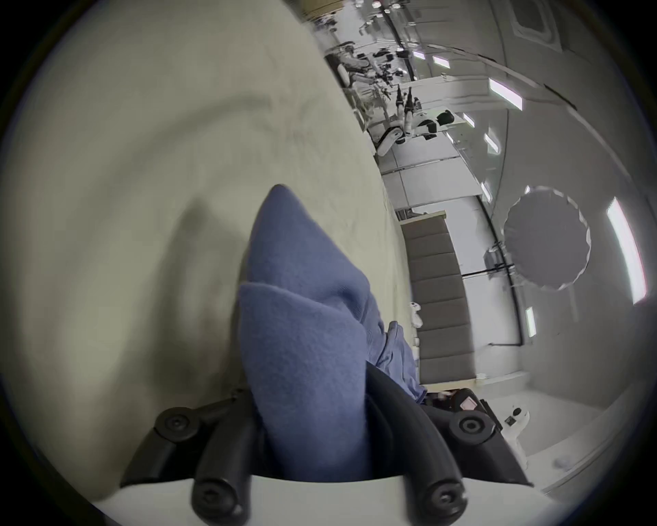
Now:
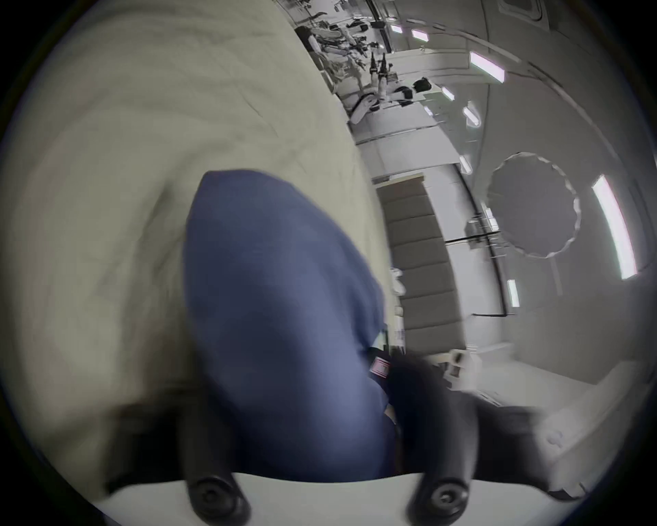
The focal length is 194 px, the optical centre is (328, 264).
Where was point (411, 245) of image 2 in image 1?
[430, 280]
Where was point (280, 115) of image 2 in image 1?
[344, 204]
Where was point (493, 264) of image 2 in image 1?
[512, 293]
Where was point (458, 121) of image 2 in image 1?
[479, 148]
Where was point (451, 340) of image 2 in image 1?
[462, 370]
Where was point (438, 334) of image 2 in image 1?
[451, 364]
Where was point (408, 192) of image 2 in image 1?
[430, 230]
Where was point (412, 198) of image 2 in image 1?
[434, 236]
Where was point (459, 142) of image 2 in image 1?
[479, 170]
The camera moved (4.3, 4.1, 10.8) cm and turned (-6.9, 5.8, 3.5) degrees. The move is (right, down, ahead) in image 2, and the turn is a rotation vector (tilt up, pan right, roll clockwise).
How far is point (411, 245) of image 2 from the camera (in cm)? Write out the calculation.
Match in image 1: (430, 280)
Lens distortion: too large to triangulate
Depth ~ 107.2 cm
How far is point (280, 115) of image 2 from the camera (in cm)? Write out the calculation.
Match in image 1: (344, 204)
Lens distortion: too large to triangulate
Depth ~ 17.7 cm
